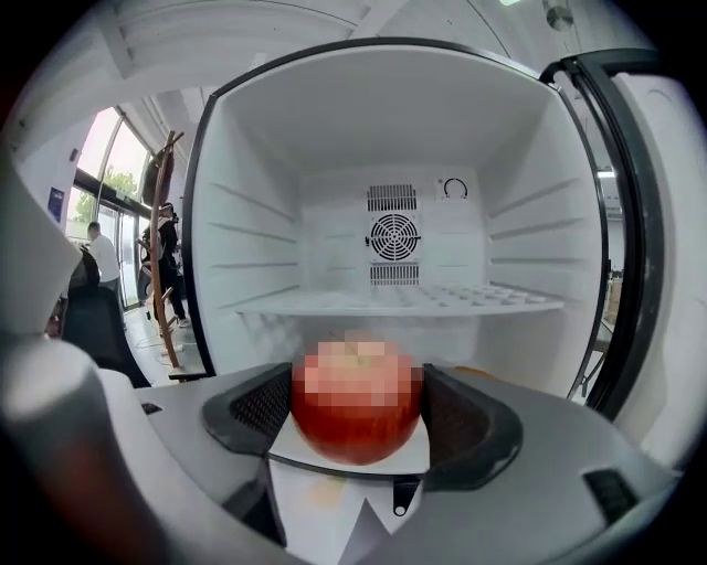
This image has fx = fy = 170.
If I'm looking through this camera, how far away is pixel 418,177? about 26.8 centimeters
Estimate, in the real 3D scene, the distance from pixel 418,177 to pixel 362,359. about 32.1 centimeters
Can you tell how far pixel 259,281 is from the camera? about 19.7 centimeters
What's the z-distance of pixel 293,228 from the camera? about 27.8 centimeters
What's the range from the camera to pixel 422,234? about 27.9 centimeters
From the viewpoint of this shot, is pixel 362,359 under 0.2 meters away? yes
